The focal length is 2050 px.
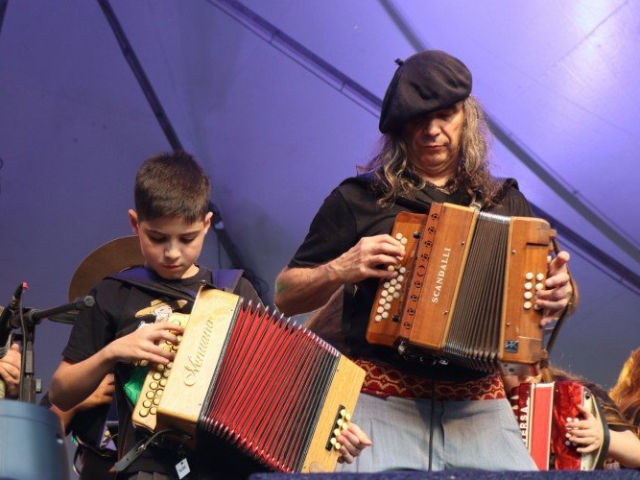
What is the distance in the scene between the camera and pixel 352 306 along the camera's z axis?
6.04 metres

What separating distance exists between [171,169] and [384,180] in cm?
77

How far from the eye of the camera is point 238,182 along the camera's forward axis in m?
13.1

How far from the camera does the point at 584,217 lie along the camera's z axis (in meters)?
12.8

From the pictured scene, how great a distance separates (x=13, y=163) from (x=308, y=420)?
7.35 metres

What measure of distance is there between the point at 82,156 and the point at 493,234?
750 cm

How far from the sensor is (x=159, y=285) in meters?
6.01

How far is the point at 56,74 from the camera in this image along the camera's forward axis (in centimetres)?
1291

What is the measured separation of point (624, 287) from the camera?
12.8 meters

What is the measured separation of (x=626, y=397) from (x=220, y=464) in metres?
5.07

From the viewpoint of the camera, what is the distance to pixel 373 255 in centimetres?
564

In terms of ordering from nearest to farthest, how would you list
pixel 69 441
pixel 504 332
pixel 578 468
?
pixel 504 332, pixel 578 468, pixel 69 441

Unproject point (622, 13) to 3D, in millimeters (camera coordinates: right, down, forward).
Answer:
(1802, -1348, 12249)

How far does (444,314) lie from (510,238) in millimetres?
319

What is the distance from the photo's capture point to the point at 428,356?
5655 millimetres

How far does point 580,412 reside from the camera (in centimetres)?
791

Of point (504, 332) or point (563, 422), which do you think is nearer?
point (504, 332)

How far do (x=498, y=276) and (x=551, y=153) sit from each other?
272 inches

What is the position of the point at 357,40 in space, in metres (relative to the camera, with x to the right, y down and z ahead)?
(0.23, -1.24, 12.75)

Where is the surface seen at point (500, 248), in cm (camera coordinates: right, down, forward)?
(51, 2, 580)

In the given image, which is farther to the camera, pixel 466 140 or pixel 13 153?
pixel 13 153

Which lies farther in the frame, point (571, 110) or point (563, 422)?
point (571, 110)

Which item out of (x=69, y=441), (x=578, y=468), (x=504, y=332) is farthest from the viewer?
(x=69, y=441)
